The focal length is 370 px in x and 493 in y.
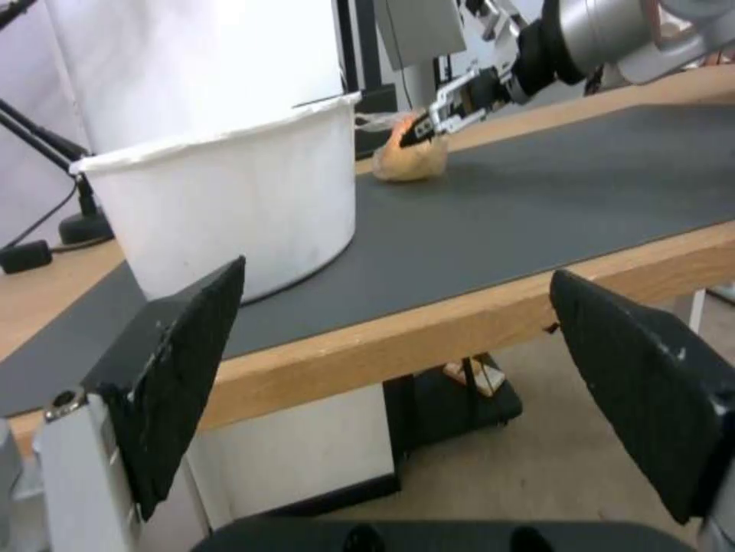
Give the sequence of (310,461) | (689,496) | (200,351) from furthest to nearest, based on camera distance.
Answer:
1. (310,461)
2. (200,351)
3. (689,496)

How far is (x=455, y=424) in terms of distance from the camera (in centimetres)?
116.2

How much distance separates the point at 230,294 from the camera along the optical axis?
0.12 meters

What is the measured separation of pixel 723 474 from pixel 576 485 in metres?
1.14

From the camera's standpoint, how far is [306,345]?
23.3 cm

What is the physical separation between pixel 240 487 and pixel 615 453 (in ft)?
3.55

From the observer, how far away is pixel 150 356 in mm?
81

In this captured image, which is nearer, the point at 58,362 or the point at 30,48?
the point at 58,362

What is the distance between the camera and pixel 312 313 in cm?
26.0

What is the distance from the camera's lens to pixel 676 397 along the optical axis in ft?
0.25

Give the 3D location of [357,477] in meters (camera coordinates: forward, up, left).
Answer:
(1.096, -0.442, 0.027)

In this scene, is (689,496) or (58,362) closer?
(689,496)

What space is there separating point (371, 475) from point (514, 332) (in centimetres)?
96.1

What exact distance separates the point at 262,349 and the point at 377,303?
79mm

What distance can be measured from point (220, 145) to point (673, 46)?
1.156ft

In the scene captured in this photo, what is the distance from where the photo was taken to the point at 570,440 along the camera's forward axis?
1124mm

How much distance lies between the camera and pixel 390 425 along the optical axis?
1109mm

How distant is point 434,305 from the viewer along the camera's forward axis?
9.55 inches

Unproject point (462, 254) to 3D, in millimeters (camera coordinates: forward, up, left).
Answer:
(290, 14, -75)

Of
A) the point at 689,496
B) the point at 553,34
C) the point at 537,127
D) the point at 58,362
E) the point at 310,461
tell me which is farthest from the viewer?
the point at 310,461

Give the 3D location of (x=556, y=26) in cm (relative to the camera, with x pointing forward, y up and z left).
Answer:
(33.1, 16.9, -17.0)

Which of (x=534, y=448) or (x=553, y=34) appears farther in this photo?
(x=534, y=448)

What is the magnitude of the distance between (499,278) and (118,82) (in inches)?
33.04
